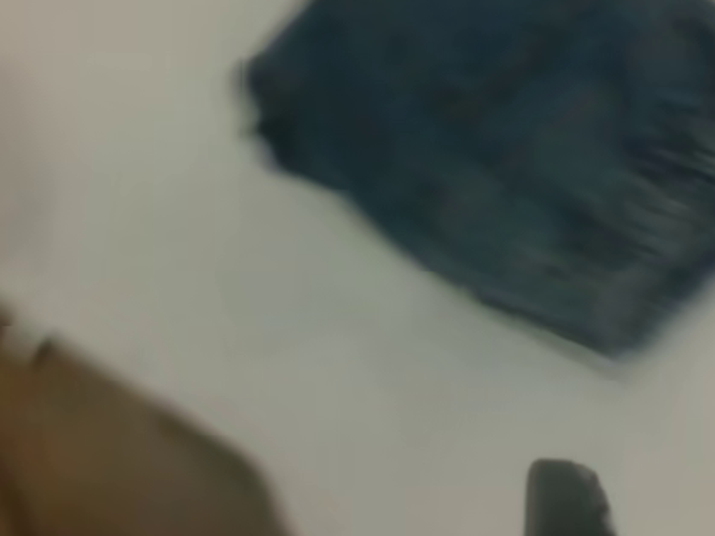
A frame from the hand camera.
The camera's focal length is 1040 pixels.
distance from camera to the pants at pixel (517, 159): 571 millimetres
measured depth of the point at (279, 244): 577 millimetres
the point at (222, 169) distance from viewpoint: 599 millimetres
